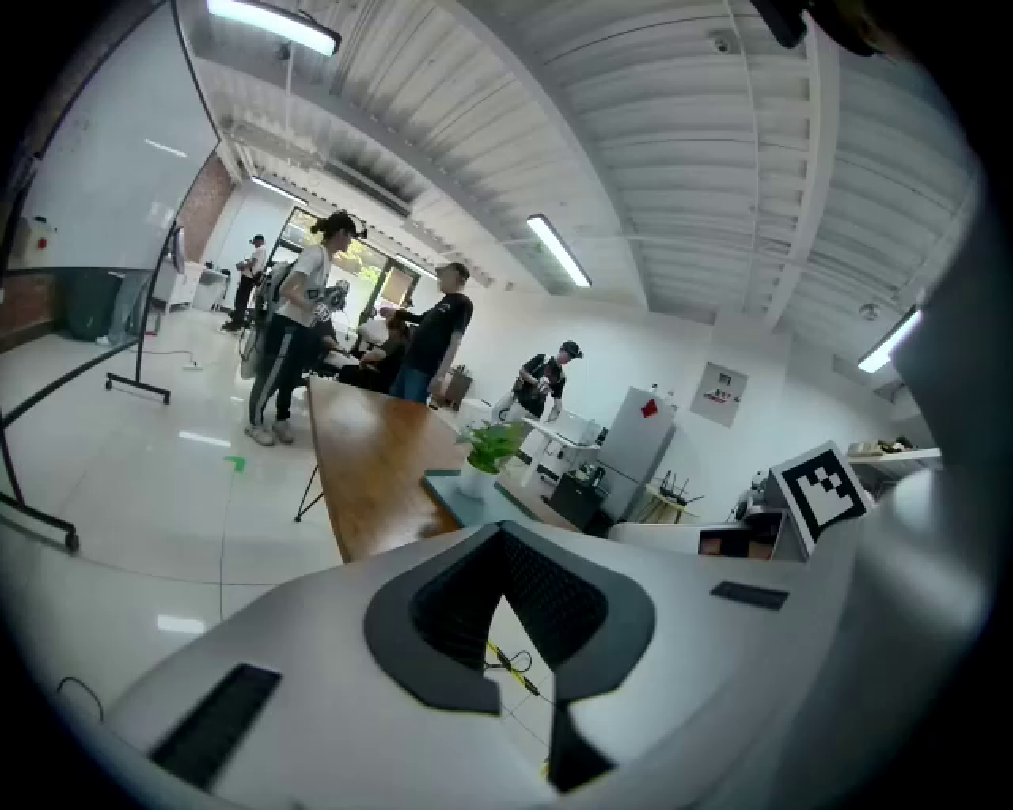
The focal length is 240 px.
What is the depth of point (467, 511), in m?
0.53
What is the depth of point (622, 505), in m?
2.24
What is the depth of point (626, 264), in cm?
264.0
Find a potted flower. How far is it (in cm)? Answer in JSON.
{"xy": [494, 443], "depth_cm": 58.3}
